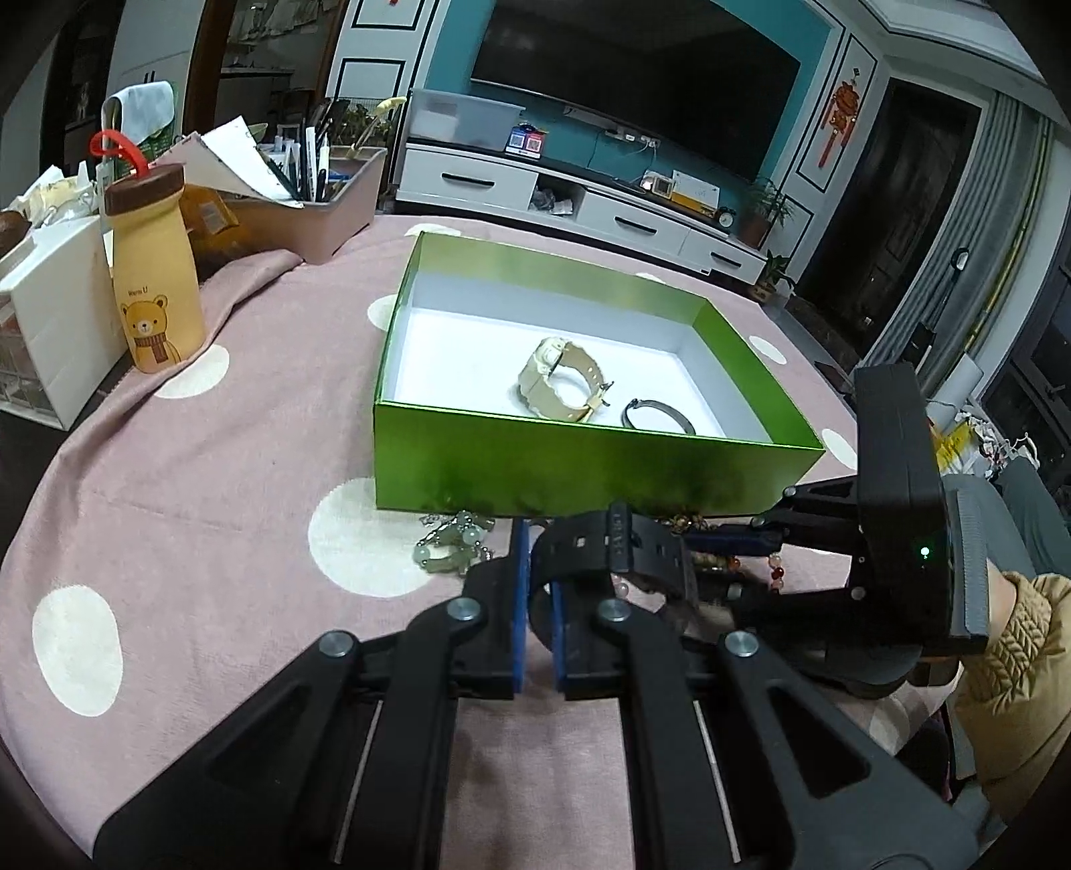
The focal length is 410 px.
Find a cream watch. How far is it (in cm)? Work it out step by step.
Pixel: (555, 351)
Edge pixels: (532, 354), (592, 413)
Size in pixels = sqrt((592 - 532)^2 + (413 - 354)^2) = 84 px
Real size ≈ 5.6 cm
Depth = focal length * real size / size in pixels = 410 * 5.6 / 84 = 27.3 cm
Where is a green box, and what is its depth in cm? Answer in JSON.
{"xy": [459, 442], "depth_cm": 17.2}
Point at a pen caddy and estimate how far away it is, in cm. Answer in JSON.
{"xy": [314, 231], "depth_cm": 33.3}
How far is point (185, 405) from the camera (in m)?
0.195
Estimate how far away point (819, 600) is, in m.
0.136
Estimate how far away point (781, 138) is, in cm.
169.9
